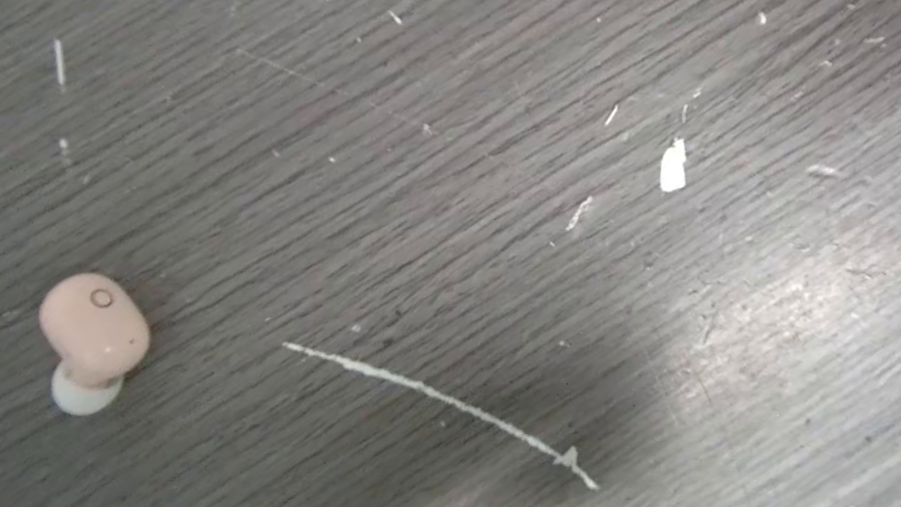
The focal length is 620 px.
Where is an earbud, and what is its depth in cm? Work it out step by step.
Position in the image: (93, 325)
Endpoints: (85, 273), (107, 404)
Size in pixels = √((107 − 85)² + (404 − 273)²) = 133 px
Physical size ≈ 2.6 cm
Depth = focal length × physical size ÷ size in pixels = 620 × 2.6 ÷ 133 = 12.1 cm
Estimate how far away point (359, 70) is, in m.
0.141
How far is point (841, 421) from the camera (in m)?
0.151
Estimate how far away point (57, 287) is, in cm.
12.8
